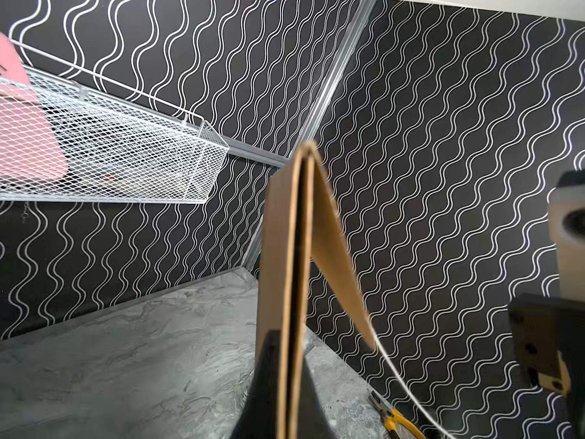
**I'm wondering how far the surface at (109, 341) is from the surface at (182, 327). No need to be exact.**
14 cm

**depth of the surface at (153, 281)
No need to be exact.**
63 cm

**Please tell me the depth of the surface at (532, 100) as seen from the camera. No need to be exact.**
56 cm

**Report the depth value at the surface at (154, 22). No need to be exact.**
36 cm

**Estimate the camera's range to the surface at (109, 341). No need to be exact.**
47 cm

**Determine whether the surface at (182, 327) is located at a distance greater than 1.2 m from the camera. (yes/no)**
no

